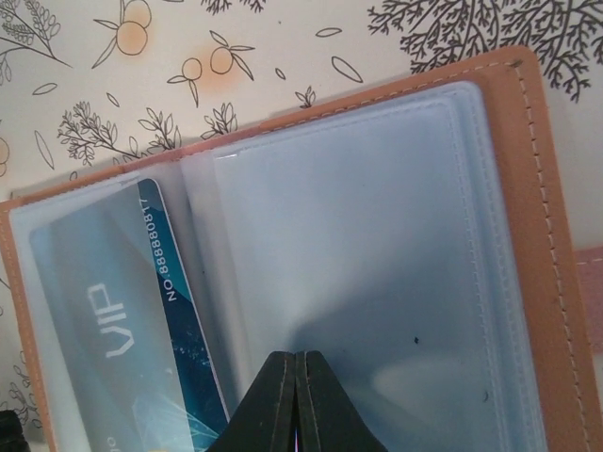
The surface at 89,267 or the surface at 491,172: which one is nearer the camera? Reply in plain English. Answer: Weighing the surface at 89,267 against the surface at 491,172 for camera distance, the nearer is the surface at 491,172.
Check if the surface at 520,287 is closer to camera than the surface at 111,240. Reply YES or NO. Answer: YES.
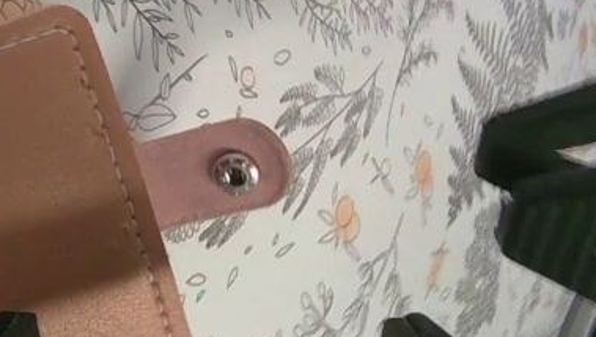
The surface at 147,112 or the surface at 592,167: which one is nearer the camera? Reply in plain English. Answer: Weighing the surface at 147,112 against the surface at 592,167 for camera distance, the nearer is the surface at 592,167.
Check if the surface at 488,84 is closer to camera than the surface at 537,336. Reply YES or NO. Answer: YES.
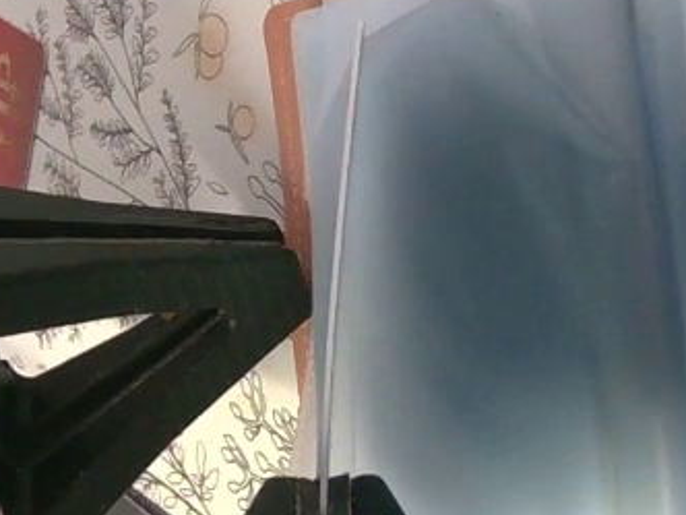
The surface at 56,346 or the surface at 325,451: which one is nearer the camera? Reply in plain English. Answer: Weighing the surface at 56,346 against the surface at 325,451 for camera distance, the nearer is the surface at 325,451.
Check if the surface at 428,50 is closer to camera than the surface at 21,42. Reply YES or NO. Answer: YES.
